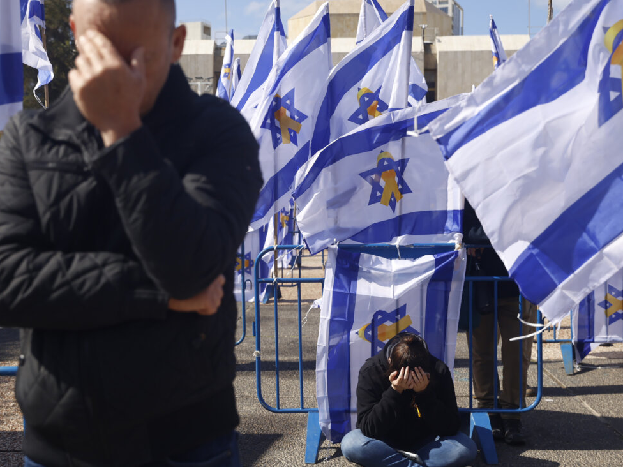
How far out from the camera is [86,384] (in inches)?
53.7

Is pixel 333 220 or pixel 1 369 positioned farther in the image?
pixel 333 220

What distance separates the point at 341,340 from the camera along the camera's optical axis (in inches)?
179

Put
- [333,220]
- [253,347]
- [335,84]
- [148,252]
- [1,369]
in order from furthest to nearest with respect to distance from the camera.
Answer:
[253,347] > [335,84] > [333,220] > [1,369] > [148,252]

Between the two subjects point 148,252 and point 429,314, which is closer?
point 148,252

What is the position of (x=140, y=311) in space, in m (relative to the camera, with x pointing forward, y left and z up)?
(1.33, 0.32, -0.15)

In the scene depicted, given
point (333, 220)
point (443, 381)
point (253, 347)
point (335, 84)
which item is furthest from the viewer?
point (253, 347)

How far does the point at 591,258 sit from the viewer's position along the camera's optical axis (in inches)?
129

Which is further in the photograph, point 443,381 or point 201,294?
point 443,381

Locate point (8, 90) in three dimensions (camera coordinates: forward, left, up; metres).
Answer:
(3.44, 1.48, 0.70)

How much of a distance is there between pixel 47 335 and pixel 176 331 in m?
0.27

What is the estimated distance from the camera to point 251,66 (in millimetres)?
7953

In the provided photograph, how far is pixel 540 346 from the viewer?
458 centimetres

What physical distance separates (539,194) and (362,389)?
1615 millimetres

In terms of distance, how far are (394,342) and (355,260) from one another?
23.4 inches

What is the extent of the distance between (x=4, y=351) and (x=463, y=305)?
5058 mm

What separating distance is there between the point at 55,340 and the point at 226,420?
1.29 feet

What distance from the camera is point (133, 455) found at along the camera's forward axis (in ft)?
4.65

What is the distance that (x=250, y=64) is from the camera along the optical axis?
26.1 feet

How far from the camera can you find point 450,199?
17.2ft

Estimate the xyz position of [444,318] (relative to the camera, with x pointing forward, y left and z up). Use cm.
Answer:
(454, -85, -54)

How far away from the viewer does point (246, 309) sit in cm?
1020

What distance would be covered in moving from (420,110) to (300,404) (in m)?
2.37
